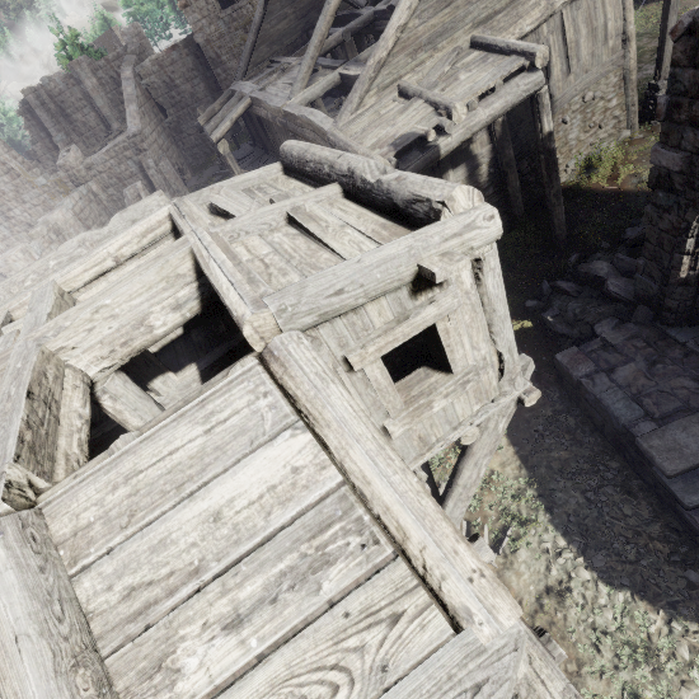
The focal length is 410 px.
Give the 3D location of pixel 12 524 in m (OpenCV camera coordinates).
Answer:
(-2.36, 1.22, 2.73)

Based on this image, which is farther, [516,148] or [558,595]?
[516,148]

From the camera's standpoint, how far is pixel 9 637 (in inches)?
93.9

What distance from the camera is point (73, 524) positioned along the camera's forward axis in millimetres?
2908

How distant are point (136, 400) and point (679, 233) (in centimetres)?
1003

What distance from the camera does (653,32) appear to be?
18288 millimetres

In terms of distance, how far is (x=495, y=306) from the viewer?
4.54 metres

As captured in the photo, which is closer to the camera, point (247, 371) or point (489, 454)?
point (247, 371)

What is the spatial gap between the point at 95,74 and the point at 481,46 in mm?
33309

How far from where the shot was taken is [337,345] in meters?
3.83

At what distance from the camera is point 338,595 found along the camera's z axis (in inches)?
103

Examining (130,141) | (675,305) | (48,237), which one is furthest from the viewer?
(130,141)

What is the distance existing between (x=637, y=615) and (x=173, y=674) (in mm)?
8498

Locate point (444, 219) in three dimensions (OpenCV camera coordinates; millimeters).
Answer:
(887, -1225, 3900)

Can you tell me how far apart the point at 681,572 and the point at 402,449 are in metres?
6.62

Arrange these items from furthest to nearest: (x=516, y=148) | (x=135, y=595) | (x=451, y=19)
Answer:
(x=516, y=148) > (x=451, y=19) > (x=135, y=595)

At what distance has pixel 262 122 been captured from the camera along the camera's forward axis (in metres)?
18.2

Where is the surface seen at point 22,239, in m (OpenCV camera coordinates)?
(-24.23, -8.10, 29.48)

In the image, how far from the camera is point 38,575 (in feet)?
8.63

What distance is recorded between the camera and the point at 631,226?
12.4 metres

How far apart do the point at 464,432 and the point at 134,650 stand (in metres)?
4.21

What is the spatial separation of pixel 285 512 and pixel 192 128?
1362 inches

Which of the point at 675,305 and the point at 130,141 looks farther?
the point at 130,141
